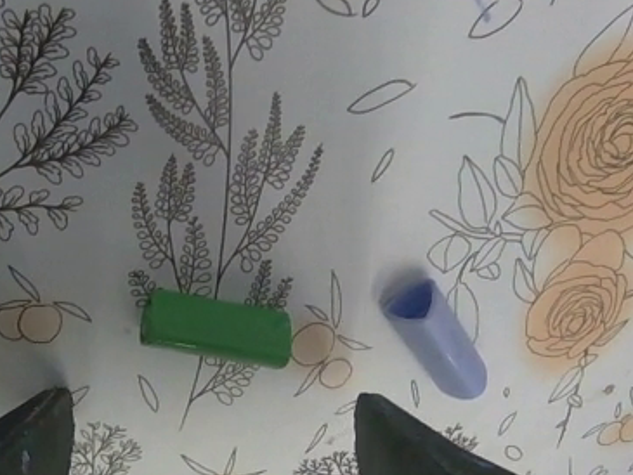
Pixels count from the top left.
Answer true or false: the small bluish cap located at column 417, row 311 is to the left of the green cap located at column 198, row 325.
false

So that the arms' paths don't cross, which object should the right-hand arm in the image handle, the green cap located at column 198, row 325 or the small bluish cap located at column 417, row 311?
the small bluish cap

